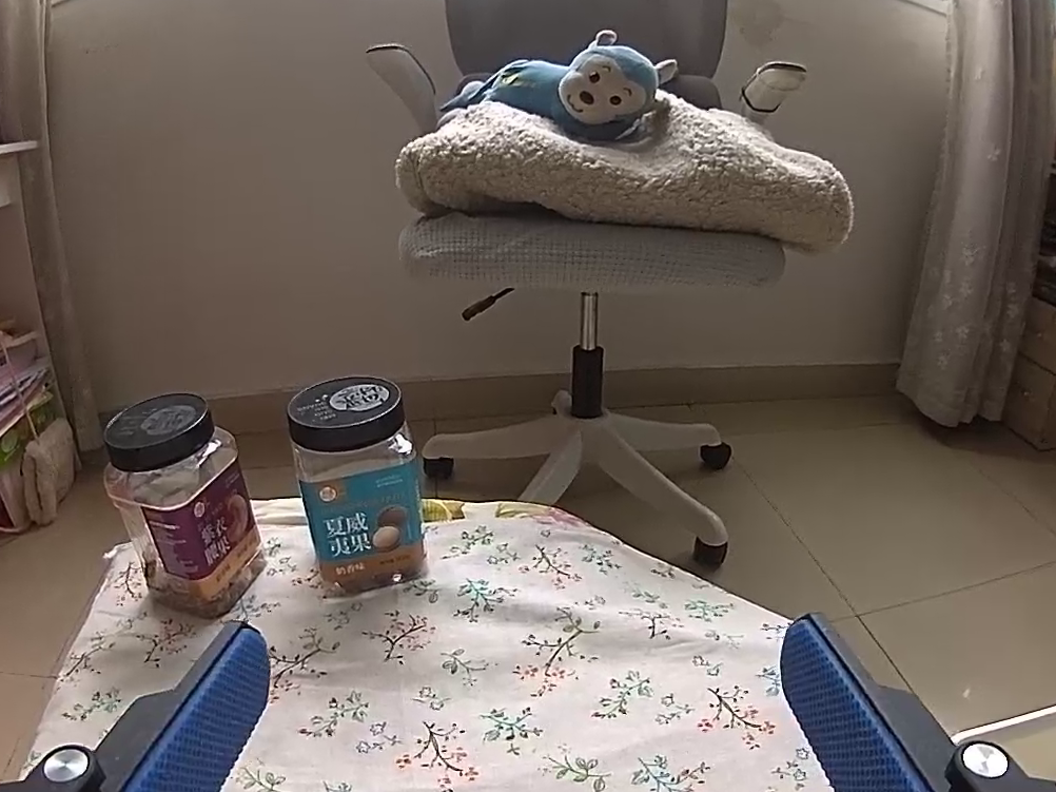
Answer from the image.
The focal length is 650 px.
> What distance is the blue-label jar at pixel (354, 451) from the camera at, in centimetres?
47.0 cm
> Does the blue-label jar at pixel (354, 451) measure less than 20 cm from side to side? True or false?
true
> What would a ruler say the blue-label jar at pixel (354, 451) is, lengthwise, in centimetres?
17.4 cm
